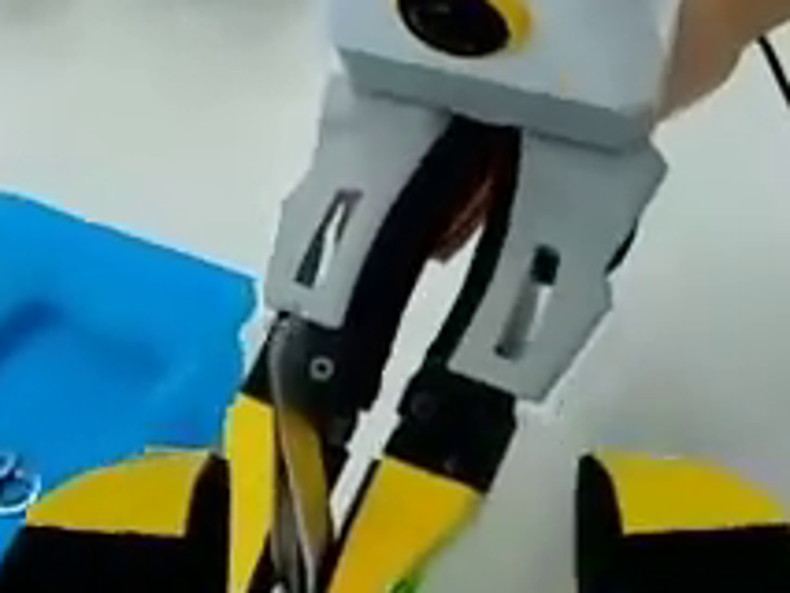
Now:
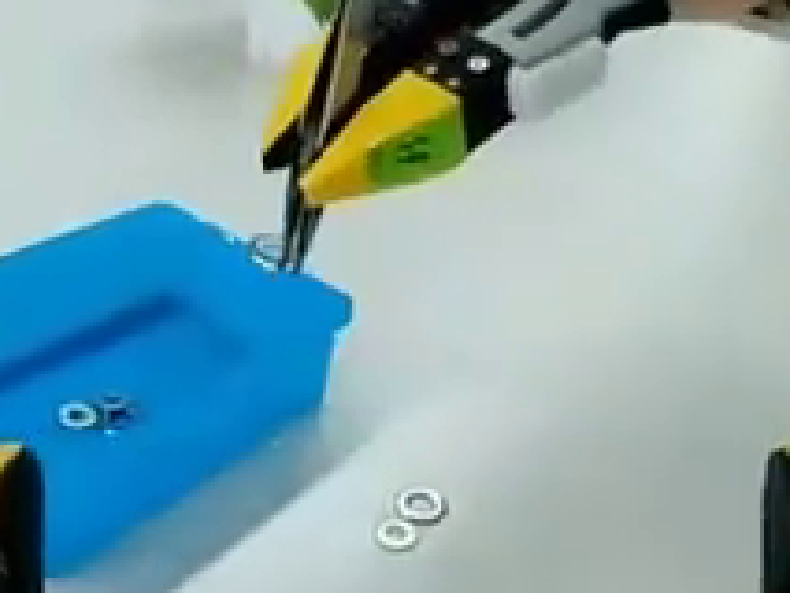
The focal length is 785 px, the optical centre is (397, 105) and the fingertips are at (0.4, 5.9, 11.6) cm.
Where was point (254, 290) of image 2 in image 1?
[133, 276]
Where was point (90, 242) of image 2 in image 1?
out of view
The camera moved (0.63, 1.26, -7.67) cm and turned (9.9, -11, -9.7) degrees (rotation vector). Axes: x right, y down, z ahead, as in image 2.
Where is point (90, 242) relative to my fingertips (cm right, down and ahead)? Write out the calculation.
Match in image 1: out of view, so can't triangulate
Estimated depth ~ 33.2 cm
Right of the camera ~ -13.9 cm
Down from the camera ~ 6.2 cm
Offset = (right, down, depth) - fingertips = (-13.9, 6.2, 33.2) - (0.4, 5.9, 11.6) = (-14.3, 0.3, 21.6) cm
Between the fingers? no
